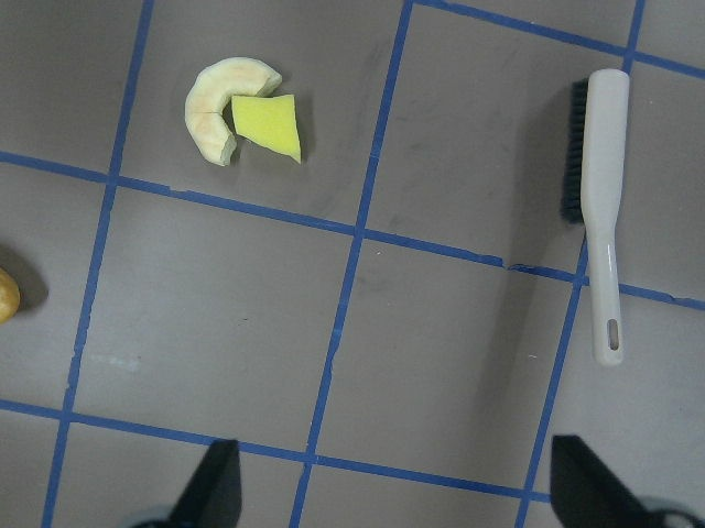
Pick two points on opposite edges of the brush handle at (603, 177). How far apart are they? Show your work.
Actual size ≈ 27.1 cm
Opposite edges: (600, 362), (606, 69)
Size in pixels = √((606 - 600)² + (362 - 69)²) = 293 px
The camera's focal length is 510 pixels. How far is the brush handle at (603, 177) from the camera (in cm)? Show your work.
Distance = focal length · actual size / size in pixels = 510 · 27.1 / 293 = 47.2 cm
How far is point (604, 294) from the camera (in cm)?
46.3
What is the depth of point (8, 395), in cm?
49.6
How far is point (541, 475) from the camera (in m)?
0.546
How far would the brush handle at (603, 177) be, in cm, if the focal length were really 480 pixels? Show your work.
Distance = focal length · actual size / size in pixels = 480 · 27.1 / 293 = 44.4 cm
